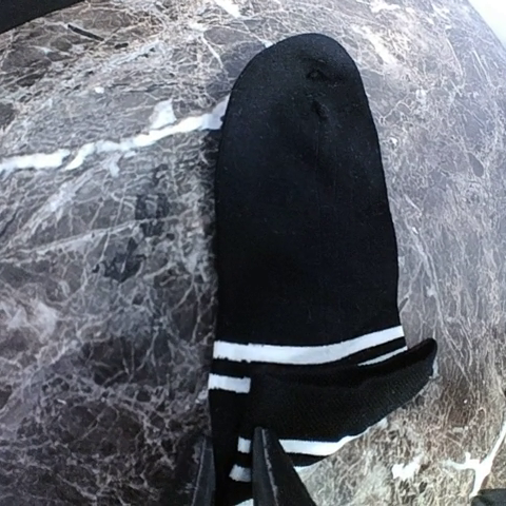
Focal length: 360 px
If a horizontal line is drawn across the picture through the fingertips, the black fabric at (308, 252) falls above it.
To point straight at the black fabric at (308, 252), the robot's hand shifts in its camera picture up.
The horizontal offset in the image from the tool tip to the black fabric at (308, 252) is 2.5 cm right.
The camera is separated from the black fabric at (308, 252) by 11.9 cm.
